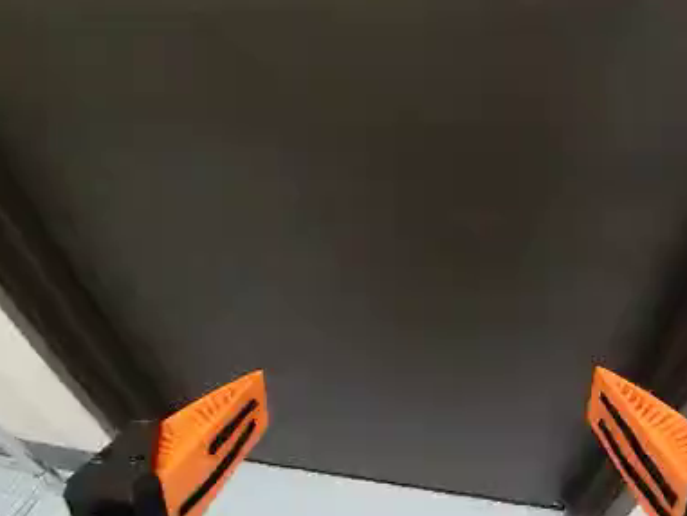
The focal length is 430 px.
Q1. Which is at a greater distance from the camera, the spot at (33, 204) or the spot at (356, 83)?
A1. spot at (33, 204)

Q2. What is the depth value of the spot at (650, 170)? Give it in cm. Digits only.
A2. 39.5

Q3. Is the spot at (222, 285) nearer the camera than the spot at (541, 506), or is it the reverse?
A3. spot at (222, 285)

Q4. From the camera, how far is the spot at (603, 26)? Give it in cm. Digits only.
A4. 34.4

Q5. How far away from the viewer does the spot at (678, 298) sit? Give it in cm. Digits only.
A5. 46.6

